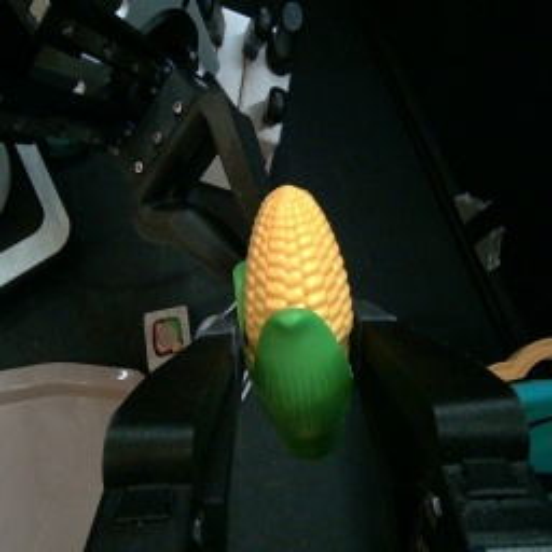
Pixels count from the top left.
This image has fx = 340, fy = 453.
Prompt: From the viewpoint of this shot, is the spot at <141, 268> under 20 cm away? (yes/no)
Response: No.

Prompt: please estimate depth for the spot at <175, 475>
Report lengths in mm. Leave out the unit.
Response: 70

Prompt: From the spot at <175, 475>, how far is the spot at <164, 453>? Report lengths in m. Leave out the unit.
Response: 0.004

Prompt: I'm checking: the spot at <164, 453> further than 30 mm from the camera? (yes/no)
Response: Yes.

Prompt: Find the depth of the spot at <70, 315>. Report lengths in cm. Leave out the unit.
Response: 29.3

